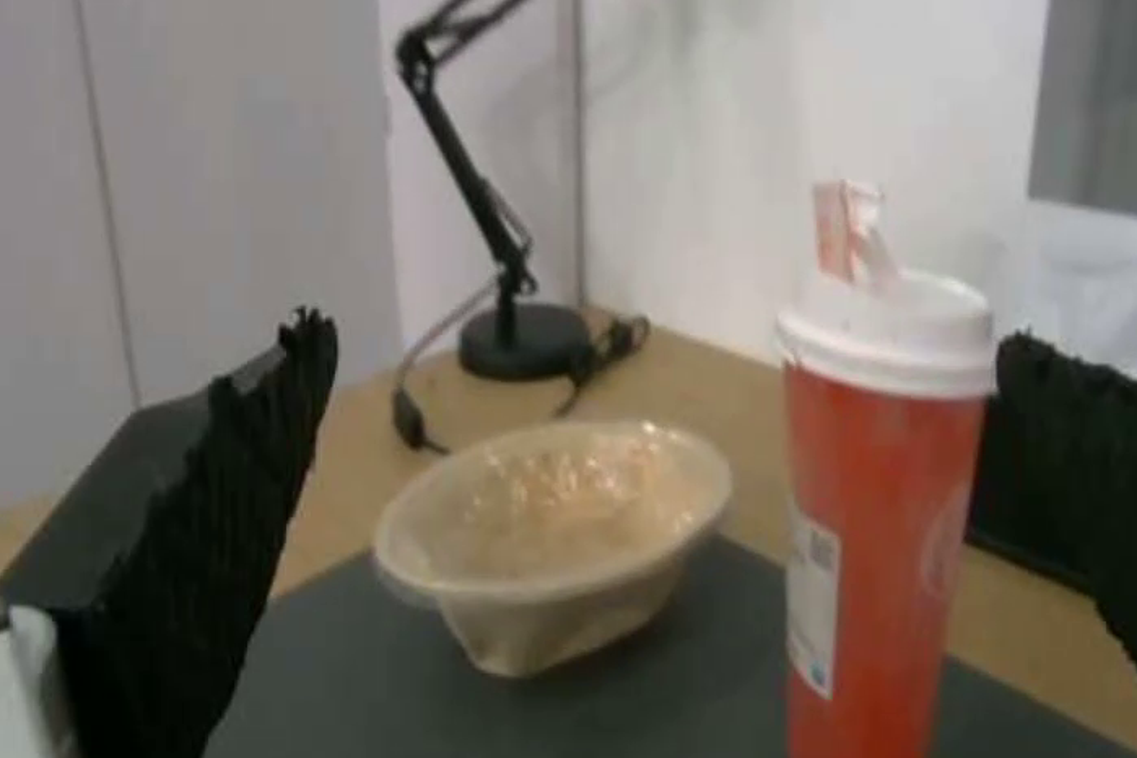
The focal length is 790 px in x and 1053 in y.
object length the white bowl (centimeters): 19
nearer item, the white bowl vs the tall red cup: tall red cup
